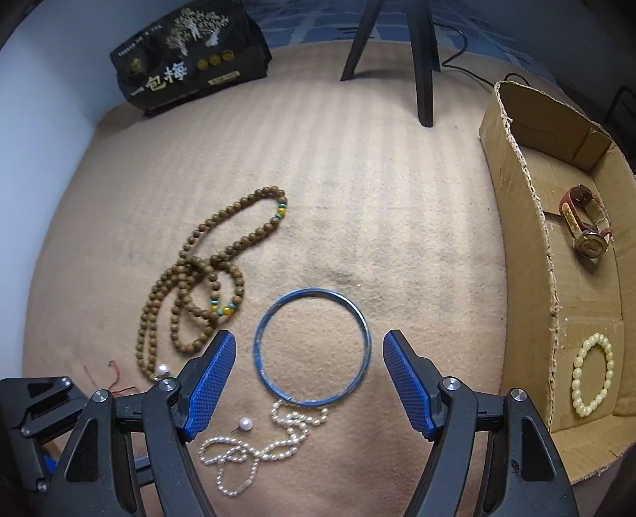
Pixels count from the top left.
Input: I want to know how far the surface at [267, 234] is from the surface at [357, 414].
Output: 132 millimetres
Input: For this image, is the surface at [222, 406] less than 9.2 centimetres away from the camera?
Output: no
